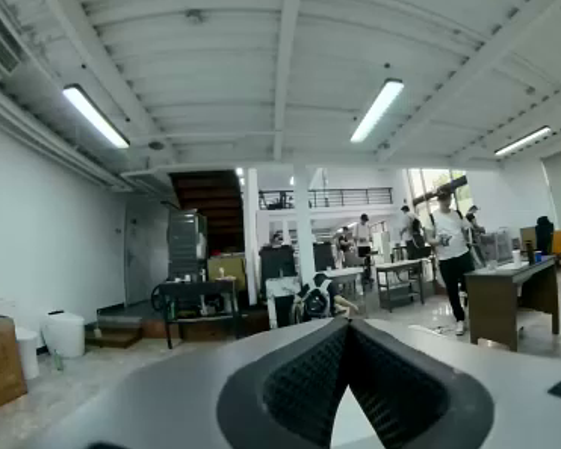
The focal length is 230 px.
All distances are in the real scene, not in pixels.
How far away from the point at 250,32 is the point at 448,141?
3551 millimetres

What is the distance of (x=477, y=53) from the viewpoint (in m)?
1.277

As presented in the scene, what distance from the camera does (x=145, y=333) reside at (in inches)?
128.63

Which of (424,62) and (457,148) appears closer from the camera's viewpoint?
(424,62)

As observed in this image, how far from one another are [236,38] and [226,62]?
29.6 cm

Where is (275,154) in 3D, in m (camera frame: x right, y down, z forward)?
(-0.090, -1.023, 3.339)

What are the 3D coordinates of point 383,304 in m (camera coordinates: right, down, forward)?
(1.629, 1.360, 3.405)

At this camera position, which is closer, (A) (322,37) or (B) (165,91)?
(A) (322,37)

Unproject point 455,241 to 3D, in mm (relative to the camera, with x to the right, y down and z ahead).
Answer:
(1758, 200, 1880)

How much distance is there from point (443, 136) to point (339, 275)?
2.860 meters

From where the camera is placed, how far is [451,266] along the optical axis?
76.39 inches

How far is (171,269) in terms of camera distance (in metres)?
3.543

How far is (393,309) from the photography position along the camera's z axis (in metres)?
3.163

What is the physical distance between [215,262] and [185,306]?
2.801ft

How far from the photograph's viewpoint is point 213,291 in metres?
2.967

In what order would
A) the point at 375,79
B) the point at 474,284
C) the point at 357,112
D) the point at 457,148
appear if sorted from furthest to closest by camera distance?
1. the point at 457,148
2. the point at 357,112
3. the point at 375,79
4. the point at 474,284

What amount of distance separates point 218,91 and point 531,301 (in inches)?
146.72

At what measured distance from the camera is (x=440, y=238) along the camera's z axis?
1.967 m

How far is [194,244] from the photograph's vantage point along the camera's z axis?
3.615 m

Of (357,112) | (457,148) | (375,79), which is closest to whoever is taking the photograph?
(375,79)

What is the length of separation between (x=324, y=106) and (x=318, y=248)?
2146 mm

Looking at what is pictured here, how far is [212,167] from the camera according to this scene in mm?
3486

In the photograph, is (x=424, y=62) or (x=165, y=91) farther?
(x=165, y=91)
